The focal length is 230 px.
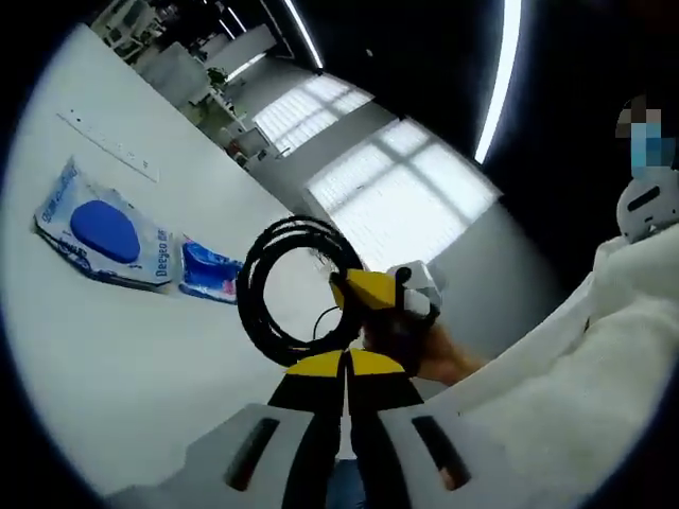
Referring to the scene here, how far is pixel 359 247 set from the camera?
2.384 metres

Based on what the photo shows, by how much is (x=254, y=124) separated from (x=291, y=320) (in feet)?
14.149

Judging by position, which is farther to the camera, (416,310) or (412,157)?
(412,157)

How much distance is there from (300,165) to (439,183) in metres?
1.837

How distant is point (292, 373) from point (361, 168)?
2783 millimetres

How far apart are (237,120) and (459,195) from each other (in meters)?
3.106

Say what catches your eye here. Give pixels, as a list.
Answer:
- white table [117,350]
- white sleeve [573,392]
- thin strip [106,143]

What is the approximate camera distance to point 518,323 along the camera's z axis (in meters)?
1.720

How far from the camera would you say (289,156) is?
3.002 meters

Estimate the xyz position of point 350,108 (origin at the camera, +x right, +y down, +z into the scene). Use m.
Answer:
(0.065, -2.237, 2.991)

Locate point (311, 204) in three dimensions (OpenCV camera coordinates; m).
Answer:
(-0.429, -0.582, 2.677)

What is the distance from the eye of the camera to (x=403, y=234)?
90.33 inches

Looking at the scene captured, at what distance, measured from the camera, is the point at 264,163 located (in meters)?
1.438

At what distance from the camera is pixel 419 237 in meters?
2.244

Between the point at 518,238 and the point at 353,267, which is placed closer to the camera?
the point at 353,267

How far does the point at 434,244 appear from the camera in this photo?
218.3 centimetres

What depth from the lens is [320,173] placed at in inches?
109.15

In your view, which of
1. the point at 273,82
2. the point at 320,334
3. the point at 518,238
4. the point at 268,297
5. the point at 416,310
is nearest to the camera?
the point at 416,310
